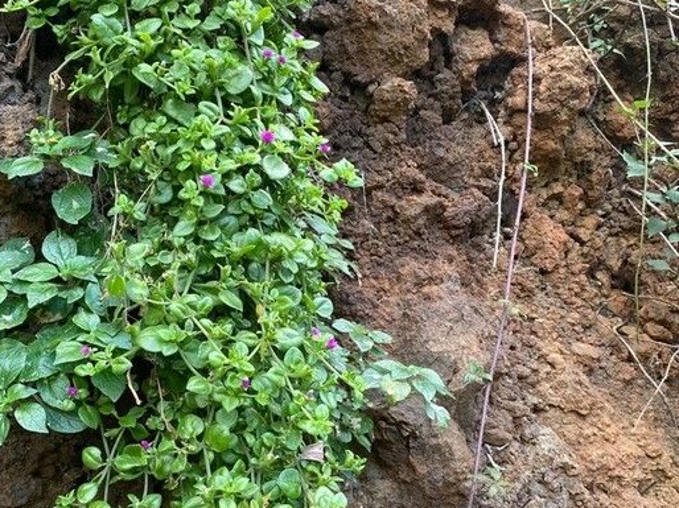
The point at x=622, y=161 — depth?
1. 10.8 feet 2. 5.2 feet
2.
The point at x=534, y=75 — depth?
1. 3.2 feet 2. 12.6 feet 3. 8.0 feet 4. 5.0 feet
4.
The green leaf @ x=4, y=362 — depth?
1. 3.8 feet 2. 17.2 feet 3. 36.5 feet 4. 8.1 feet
1.
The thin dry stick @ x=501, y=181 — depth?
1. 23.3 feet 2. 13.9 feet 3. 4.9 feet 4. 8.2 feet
3.
